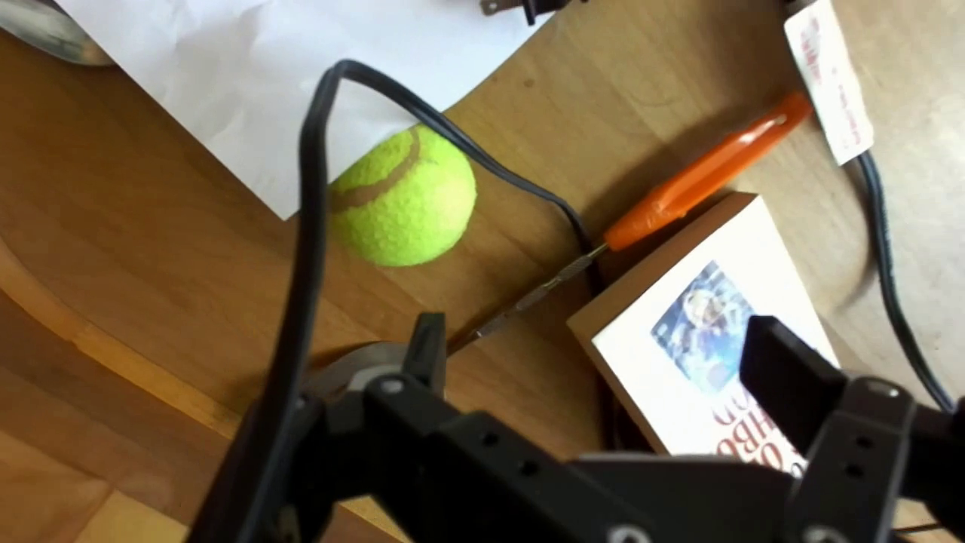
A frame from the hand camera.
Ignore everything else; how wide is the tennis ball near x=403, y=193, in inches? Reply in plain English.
From the image, the width of the tennis ball near x=403, y=193 is estimated at 2.3 in.

